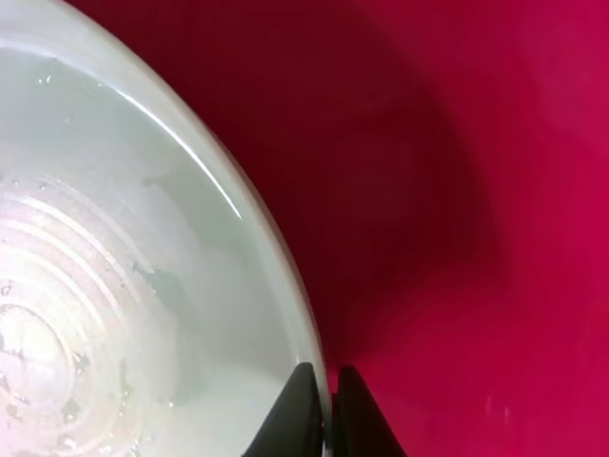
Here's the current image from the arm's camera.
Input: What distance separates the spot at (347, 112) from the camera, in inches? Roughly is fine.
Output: 4 in
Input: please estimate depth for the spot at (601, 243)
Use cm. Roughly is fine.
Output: 8 cm
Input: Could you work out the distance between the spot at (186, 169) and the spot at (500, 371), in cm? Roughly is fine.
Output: 8 cm
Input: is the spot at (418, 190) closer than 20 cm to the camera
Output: yes
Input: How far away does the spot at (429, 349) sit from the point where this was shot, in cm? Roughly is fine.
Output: 10 cm
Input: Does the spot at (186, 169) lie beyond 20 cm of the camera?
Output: no
